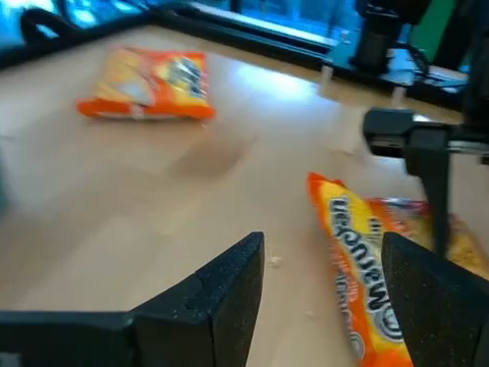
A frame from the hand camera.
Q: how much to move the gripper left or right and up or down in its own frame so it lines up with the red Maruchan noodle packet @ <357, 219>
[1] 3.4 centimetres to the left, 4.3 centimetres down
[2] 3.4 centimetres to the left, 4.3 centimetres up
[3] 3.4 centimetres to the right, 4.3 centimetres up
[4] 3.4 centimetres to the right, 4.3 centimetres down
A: 4
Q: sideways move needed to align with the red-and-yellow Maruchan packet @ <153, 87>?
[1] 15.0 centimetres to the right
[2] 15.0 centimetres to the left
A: 2
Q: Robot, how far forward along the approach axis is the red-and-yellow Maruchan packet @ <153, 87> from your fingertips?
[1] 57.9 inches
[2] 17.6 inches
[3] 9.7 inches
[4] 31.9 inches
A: 3
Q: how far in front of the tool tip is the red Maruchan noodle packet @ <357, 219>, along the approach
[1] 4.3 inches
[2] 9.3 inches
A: 1
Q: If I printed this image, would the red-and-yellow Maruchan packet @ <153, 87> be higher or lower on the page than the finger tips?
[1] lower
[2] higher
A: 2
